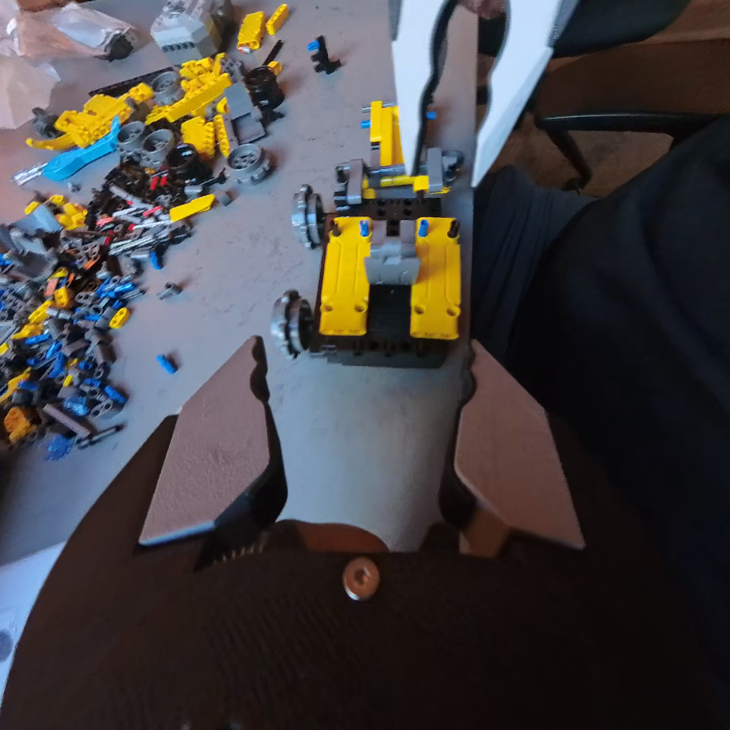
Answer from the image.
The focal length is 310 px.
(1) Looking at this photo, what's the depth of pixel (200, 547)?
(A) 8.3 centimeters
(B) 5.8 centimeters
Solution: (B) 5.8 centimeters
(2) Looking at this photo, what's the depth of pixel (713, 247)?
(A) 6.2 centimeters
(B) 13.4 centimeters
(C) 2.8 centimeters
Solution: (B) 13.4 centimeters
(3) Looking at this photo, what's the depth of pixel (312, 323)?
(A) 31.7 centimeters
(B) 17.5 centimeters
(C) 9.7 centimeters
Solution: (B) 17.5 centimeters
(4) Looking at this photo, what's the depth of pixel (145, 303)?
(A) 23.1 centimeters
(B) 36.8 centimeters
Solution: (A) 23.1 centimeters
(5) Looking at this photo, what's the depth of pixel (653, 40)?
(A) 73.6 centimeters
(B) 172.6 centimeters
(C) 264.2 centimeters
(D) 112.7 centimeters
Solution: (D) 112.7 centimeters
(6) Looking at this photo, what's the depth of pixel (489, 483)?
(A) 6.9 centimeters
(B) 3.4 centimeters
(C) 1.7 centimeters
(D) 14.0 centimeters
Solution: (A) 6.9 centimeters
